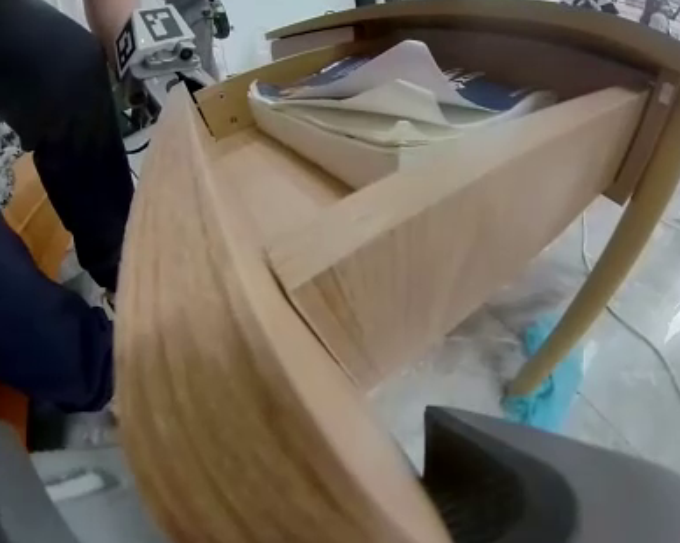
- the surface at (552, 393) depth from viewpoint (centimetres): 31.6
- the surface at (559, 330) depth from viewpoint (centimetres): 24.7
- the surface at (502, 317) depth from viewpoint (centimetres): 45.0
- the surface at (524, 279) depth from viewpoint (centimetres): 50.9
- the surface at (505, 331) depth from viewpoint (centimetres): 42.8
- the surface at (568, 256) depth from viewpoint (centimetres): 53.8
